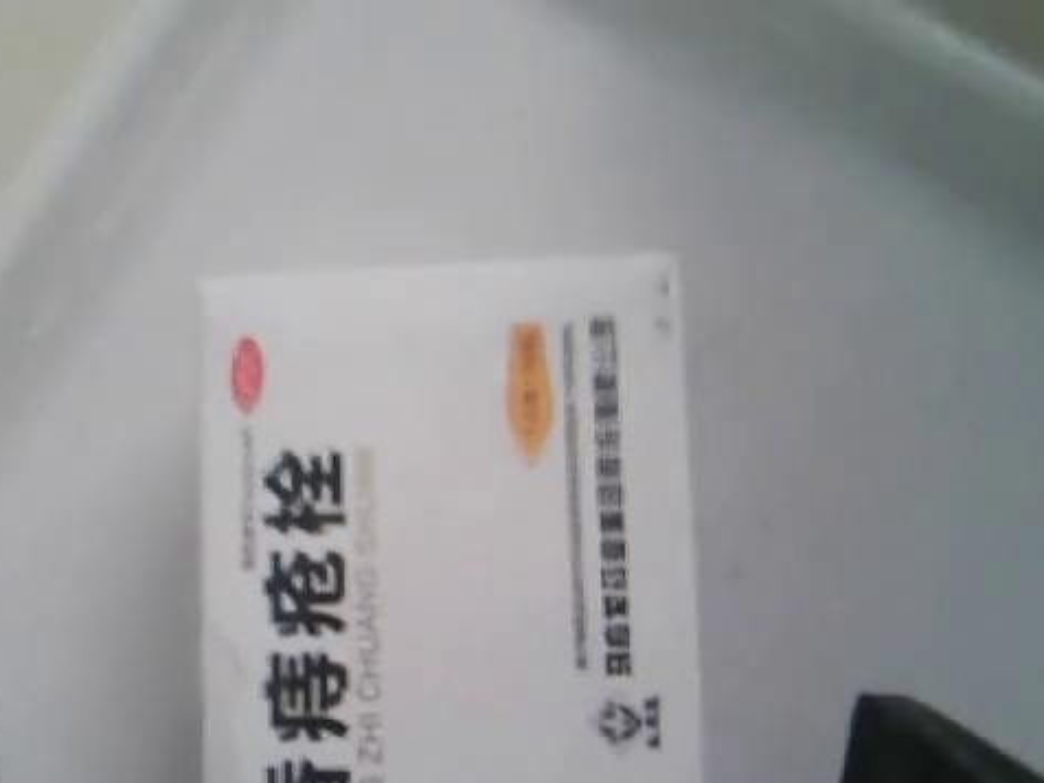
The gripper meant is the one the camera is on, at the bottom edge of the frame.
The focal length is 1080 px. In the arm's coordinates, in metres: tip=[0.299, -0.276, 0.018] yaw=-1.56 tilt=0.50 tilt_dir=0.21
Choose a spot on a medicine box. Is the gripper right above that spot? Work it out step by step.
Medicine box: pixel (457, 637)
Going straight down, the gripper lands at: (434, 765)
Offset right in the picture ≈ 0.002 m
Offset up in the picture ≈ 0.014 m
Picture right, in the arm's axes = (cos(yaw), sin(yaw)) = (cos(-1.56), sin(-1.56)) = (0.011, -1.000)
Picture up, in the arm's axes = (-sin(yaw), cos(yaw)) = (1.000, 0.011)
Move = offset right * picture right + offset up * picture up = 0.002 * (0.011, -1.000) + 0.014 * (1.000, 0.011) = (0.014, -0.002) m
Goal = tip + move = (0.299, -0.276) + (0.014, -0.002) = (0.313, -0.278) m
Length of the move = sqrt(0.014^2 + (-0.002)^2) = 0.014 m
Lined up (within 0.02 m)? 0.014 < 0.02, so yes
